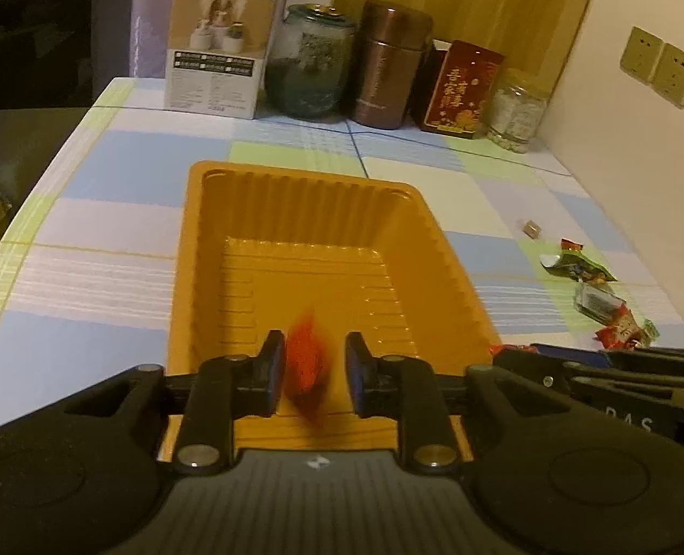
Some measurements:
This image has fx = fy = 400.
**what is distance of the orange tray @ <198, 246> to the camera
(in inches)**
10.1 in

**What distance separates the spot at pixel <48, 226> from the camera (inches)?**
11.9 in

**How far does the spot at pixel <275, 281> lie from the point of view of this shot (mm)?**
338 mm

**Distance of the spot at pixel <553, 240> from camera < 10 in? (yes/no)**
No

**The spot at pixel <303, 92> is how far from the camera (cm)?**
53.4 cm

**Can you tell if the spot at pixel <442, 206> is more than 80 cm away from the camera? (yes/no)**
No

